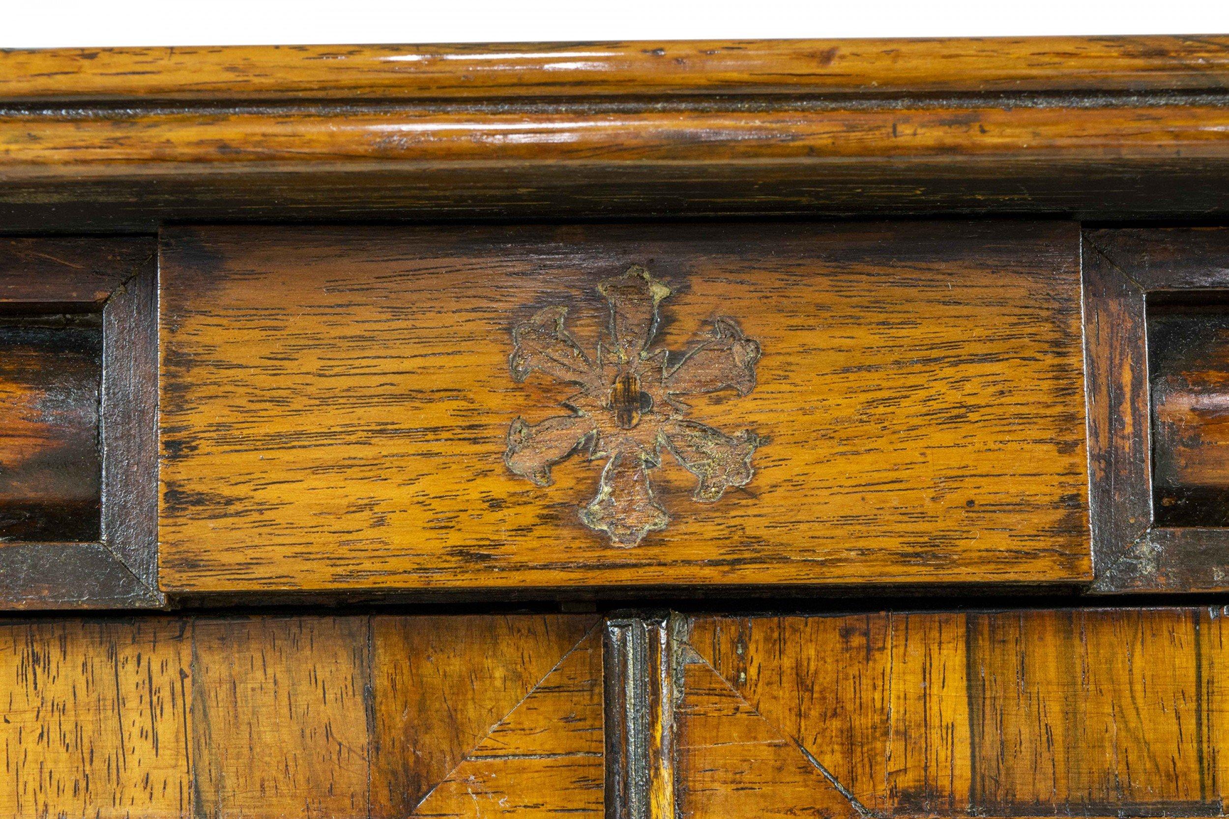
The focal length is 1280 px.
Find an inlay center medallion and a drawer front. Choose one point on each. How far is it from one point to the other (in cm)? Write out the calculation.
Inlay center medallion: at (632, 406), depth ≈ 28.0 cm
Drawer front: at (617, 407), depth ≈ 28.0 cm
Difference in the image plane ≈ 0.3 cm
Depth difference = 28.0 - 28.0 = 0.0 cm
Straight-line distance = √(difference in the image plane² + depth difference²) = √(0.3² + 0.0²) = 0.3 cm
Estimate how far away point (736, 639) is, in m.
0.294
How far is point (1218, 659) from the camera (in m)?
0.294
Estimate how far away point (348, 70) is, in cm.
23.3
